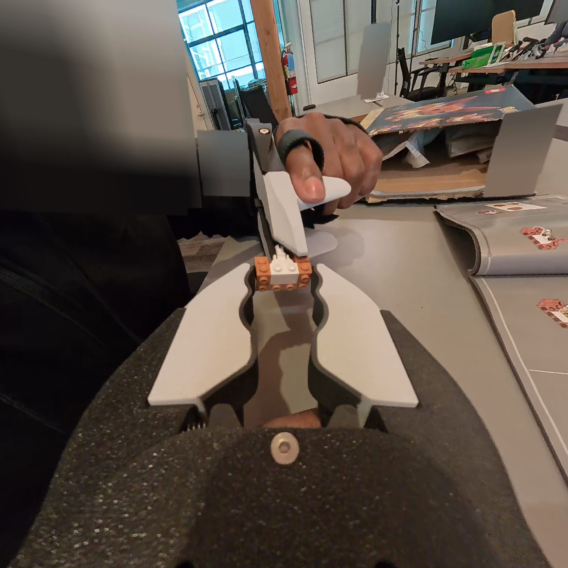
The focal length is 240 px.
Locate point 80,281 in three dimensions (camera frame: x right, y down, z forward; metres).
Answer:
(-0.149, -0.002, 0.174)

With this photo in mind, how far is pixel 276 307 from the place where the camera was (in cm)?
25.2

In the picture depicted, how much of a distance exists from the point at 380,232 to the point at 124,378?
0.316m

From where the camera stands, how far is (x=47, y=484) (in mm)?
142

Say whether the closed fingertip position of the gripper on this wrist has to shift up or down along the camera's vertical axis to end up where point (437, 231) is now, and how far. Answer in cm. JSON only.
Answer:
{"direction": "up", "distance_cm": 5.4}

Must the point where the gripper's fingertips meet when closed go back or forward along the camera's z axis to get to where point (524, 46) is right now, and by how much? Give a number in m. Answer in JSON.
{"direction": "forward", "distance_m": 2.044}

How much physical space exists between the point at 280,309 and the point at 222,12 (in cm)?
720.4

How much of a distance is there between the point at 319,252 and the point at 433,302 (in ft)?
0.388

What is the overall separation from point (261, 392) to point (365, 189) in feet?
0.622

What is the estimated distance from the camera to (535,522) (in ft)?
0.360

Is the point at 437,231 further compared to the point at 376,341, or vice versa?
the point at 437,231

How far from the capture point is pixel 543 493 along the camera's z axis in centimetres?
11.6

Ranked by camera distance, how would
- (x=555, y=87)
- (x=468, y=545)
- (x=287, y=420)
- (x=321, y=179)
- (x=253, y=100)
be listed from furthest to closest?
(x=555, y=87), (x=253, y=100), (x=287, y=420), (x=321, y=179), (x=468, y=545)

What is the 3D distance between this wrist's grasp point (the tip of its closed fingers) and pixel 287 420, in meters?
0.109

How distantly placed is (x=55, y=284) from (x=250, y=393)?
0.173 meters

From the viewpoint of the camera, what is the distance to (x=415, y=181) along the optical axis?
15.71 inches

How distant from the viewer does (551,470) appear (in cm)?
12.0

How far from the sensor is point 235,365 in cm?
7.1

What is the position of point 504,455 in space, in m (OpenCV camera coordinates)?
(0.119, 0.093, 0.129)

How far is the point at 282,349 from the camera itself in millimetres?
211

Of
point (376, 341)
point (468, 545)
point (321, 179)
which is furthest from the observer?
point (321, 179)

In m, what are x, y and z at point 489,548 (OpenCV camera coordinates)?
(0.033, 0.043, 0.038)

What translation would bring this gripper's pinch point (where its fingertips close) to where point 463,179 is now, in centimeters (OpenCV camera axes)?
(27.9, -15.3, 22.6)

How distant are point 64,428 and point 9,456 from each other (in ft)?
0.083

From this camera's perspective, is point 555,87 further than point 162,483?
Yes

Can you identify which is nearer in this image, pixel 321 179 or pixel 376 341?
pixel 376 341

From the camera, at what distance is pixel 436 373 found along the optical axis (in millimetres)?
71
